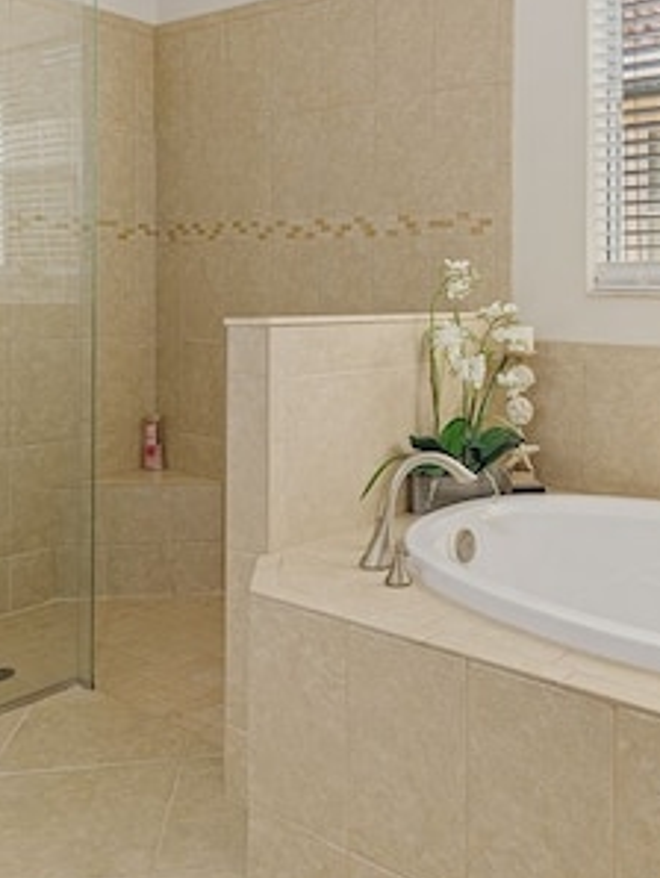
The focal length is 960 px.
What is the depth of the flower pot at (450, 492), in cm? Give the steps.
Endpoints: (405, 503), (510, 477)
Actual size ≈ 26.4 cm
Size in the image = √((510 - 405)² + (503 - 477)²) = 108 px
Depth = focal length × actual size / size in the image = 960 × 26.4 / 108 = 234.7 cm
